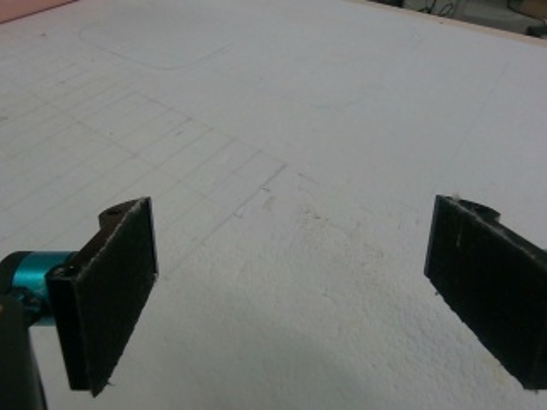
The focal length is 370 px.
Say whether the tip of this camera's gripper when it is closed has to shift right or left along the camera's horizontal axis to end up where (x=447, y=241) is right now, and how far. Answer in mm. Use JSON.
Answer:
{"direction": "right", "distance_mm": 41}

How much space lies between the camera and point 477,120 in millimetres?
251

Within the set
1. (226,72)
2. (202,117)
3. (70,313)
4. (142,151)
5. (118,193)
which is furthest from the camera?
(226,72)

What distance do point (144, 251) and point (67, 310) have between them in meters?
0.031

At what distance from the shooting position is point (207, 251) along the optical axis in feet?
0.564

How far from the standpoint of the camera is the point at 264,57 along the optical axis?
309mm

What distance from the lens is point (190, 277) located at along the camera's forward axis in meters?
0.162

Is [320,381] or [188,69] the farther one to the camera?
[188,69]

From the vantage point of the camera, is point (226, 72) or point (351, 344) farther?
point (226, 72)

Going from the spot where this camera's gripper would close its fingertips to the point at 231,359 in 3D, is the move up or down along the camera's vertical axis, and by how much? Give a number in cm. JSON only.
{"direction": "down", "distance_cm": 5.2}

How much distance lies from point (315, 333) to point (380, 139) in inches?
5.36

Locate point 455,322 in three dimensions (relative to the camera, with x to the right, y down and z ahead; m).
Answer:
(0.073, 0.047, 0.152)

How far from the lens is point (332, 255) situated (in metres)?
0.173

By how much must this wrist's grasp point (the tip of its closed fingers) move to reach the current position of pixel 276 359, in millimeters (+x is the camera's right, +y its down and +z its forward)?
(-2, 52, 27)

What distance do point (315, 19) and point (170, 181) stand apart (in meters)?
0.254

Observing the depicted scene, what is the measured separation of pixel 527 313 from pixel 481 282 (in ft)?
0.042

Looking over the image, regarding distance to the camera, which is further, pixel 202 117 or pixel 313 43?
pixel 313 43

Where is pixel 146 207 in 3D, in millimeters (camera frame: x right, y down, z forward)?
(-33, 1, 95)

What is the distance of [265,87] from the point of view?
0.274 meters

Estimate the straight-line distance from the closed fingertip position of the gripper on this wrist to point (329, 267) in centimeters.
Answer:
6.4

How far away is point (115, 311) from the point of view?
0.075 m

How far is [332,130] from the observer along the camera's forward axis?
23.9 cm

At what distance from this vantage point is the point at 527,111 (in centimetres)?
25.9

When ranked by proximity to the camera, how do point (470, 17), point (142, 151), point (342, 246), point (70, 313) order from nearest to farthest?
point (70, 313), point (342, 246), point (142, 151), point (470, 17)

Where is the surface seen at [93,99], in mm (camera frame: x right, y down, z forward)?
(-130, -76, 260)

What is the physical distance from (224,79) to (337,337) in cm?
21.1

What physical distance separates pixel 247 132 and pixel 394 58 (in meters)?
0.156
